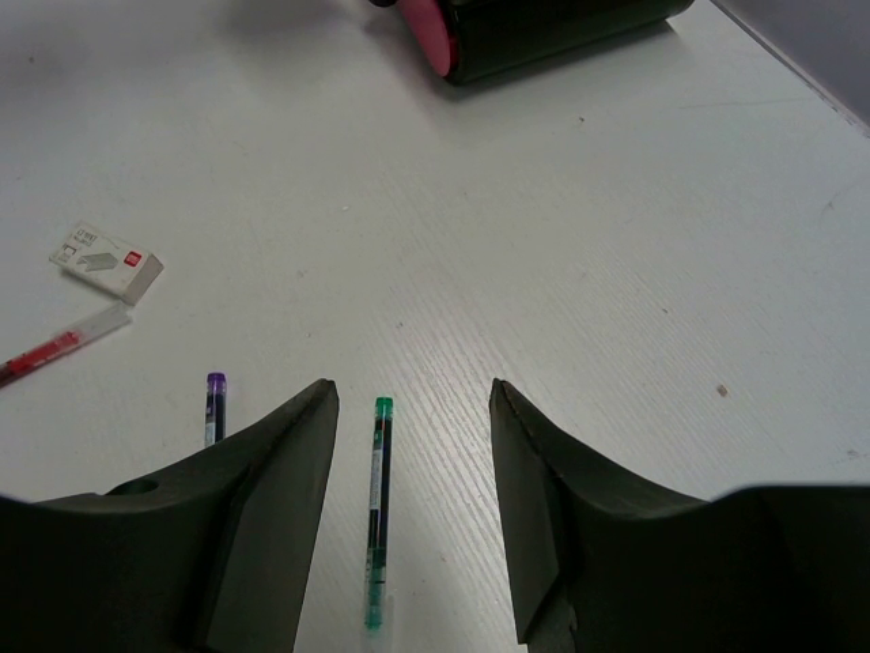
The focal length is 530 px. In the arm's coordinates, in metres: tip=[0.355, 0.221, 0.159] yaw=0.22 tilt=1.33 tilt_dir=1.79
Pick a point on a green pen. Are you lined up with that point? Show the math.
Green pen: pixel (378, 504)
Where the gripper would land if it went straight down: (416, 482)
Offset right in the picture ~ -0.019 m
Offset up in the picture ~ -0.011 m
Picture right, in the arm's axes = (cos(yaw), sin(yaw)) = (cos(0.22), sin(0.22)) = (0.976, 0.218)
Picture up, in the arm's axes = (-sin(yaw), cos(yaw)) = (-0.218, 0.976)
Move = offset right * picture right + offset up * picture up = -0.019 * (0.976, 0.218) + (-0.011) * (-0.218, 0.976) = (-0.016, -0.015) m
Target = tip + move = (0.355, 0.221) + (-0.016, -0.015) = (0.339, 0.206) m
Distance to move = sqrt((-0.016)**2 + (-0.015)**2) = 0.022 m
Lined up (within 0.02 m)? 0.022 >= 0.02, so no
